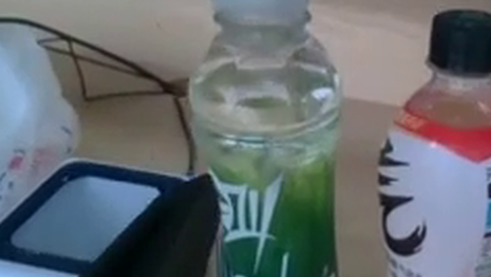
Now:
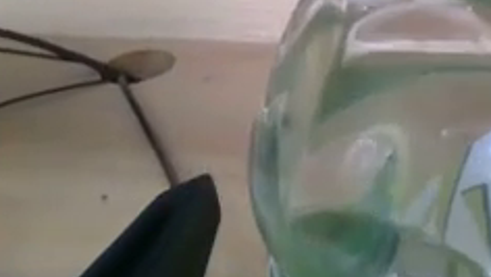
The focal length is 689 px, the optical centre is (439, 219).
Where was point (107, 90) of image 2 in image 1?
[165, 98]
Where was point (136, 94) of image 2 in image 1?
[182, 103]
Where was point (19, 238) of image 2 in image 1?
hidden
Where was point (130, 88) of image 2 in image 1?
[179, 99]
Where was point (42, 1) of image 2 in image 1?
[137, 37]
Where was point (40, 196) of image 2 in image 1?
[113, 149]
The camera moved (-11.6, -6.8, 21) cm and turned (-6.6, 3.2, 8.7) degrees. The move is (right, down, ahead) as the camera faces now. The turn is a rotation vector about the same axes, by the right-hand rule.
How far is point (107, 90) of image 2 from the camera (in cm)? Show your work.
Same point in image 1: (165, 98)
Lens distortion: small
Without the rotation = (165, 98) rotated by (6.6, -3.2, -8.7) degrees = (90, 59)
Disparity in y = 59 - 90 = -31 px
Pixels from centre = 59 - 219 = -160 px
Depth = (focal length * move down - pixels from centre * move ahead) / disparity = (689 * (-6.8) - (-160) * 21) / (-31) = (-4685.2 - (-3360)) / (-31) = -1325.2 / (-31) = 42.7 cm
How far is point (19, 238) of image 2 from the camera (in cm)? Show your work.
Same point in image 1: hidden, so can't triangulate
Depth by eye: about 32.5 cm
